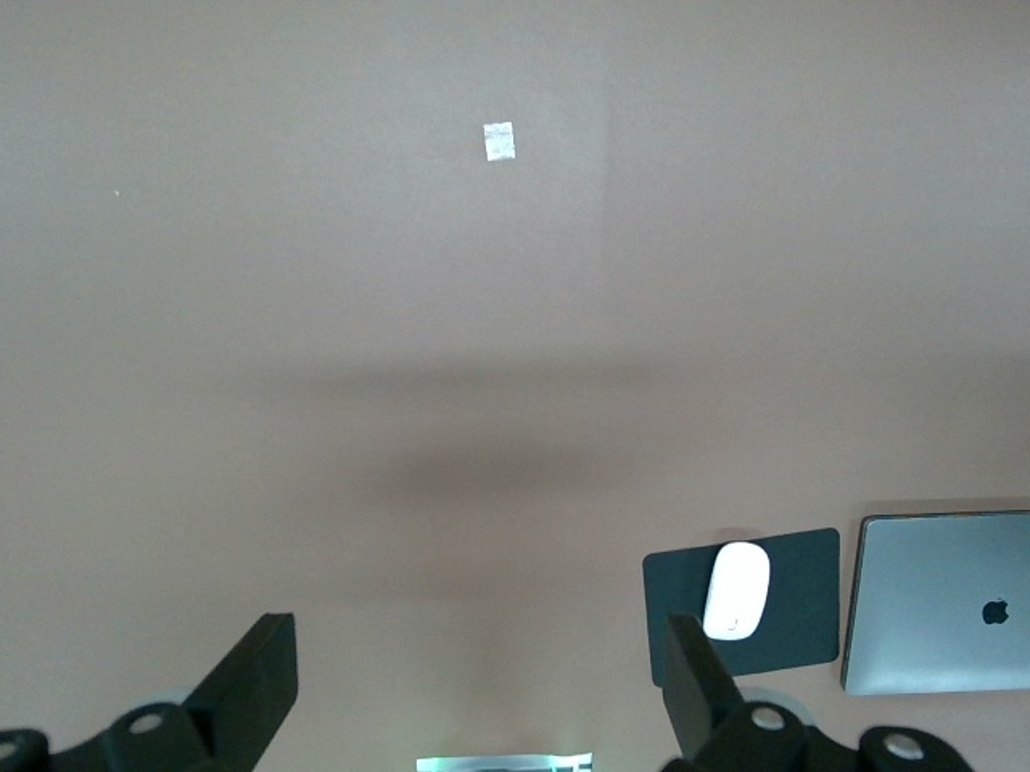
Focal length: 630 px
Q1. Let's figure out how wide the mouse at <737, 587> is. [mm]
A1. 60 mm

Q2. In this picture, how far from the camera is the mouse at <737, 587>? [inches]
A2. 25.0 in

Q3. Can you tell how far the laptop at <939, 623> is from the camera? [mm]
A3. 661 mm

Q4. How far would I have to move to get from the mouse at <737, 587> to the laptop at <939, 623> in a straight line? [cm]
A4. 23.2 cm

